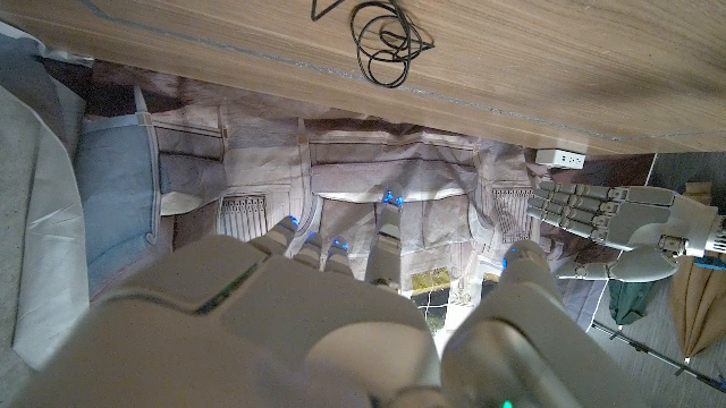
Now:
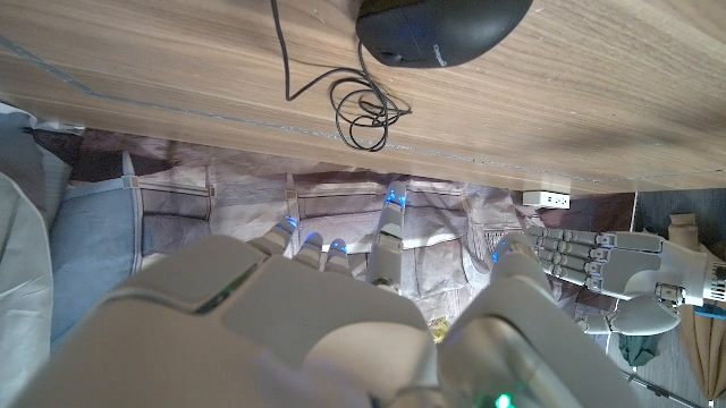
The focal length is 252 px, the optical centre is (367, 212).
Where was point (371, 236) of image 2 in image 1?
[380, 186]
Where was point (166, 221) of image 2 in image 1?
[181, 161]
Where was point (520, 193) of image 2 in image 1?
[534, 151]
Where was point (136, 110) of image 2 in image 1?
[147, 38]
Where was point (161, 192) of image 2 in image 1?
[175, 131]
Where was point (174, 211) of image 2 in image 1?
[188, 151]
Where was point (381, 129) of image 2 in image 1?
[401, 65]
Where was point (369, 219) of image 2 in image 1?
[379, 169]
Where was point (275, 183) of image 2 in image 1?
[286, 127]
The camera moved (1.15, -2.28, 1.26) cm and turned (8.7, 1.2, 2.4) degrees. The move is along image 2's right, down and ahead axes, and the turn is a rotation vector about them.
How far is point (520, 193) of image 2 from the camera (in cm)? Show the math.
Same point in image 1: (534, 151)
Lens distortion: small
Corrected for the turn = (534, 151) rotated by (-8.7, -1.2, -2.4) degrees = (520, 184)
Shift in y = 184 − 193 = -9 px, too small to triangulate
Depth ≈ 93.0 cm
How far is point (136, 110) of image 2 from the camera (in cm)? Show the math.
Same point in image 1: (147, 38)
Lens distortion: small, but non-square pixels can throw off triangulation
Depth ≈ 41.3 cm
